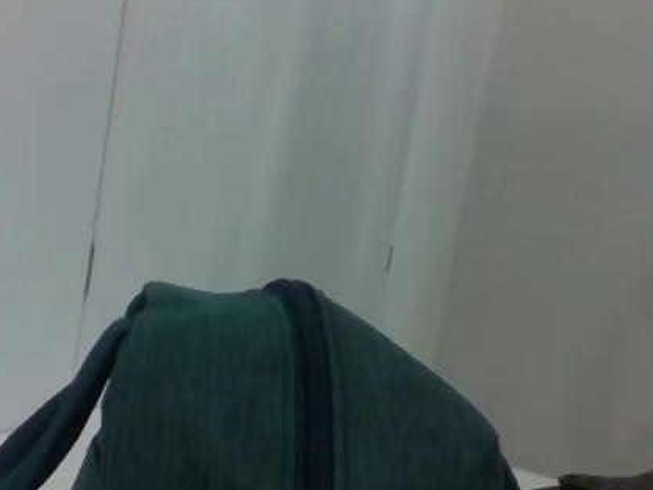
How far is pixel (54, 11) from where the picture was taken? It's about 65.2 cm away.
Give me the direct distance from pixel (257, 102) to pixel (91, 323). Somewhere around 29.2 cm.
Is pixel (257, 102) less than 200 cm away from where the picture was taken? Yes or no? Yes.
